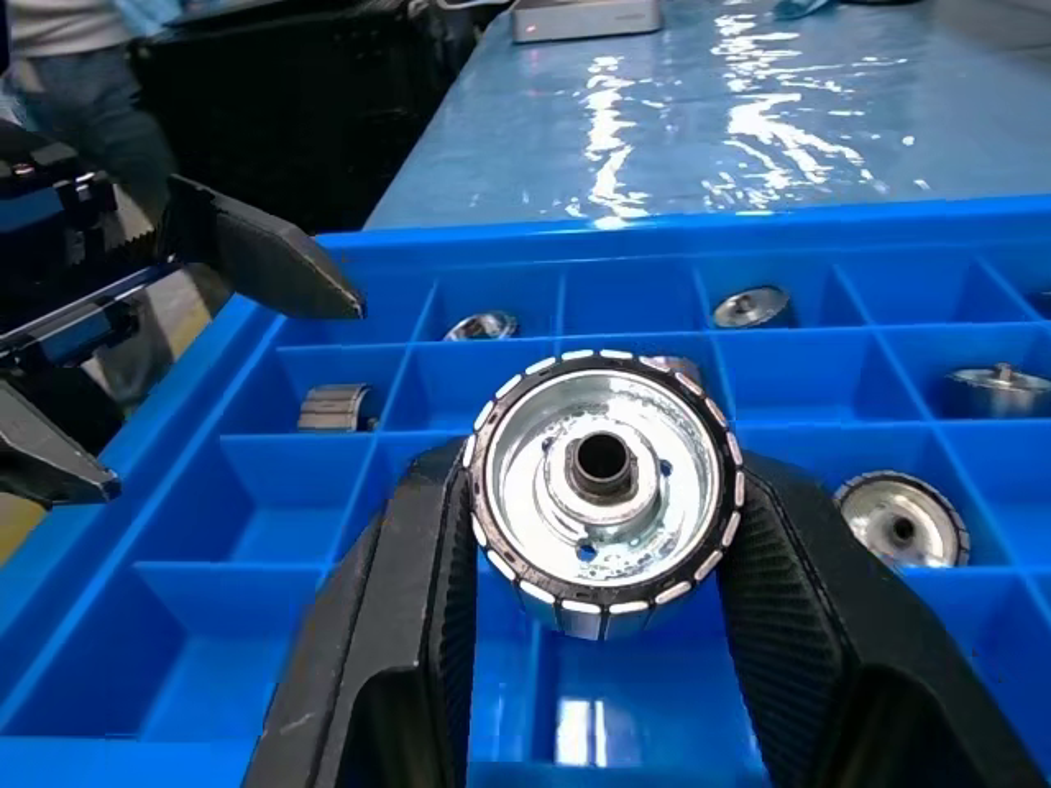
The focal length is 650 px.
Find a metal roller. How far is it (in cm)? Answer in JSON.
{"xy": [603, 458], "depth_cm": 8.6}
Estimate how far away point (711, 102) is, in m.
0.579
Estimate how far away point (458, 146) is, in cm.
56.5
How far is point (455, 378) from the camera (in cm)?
23.9
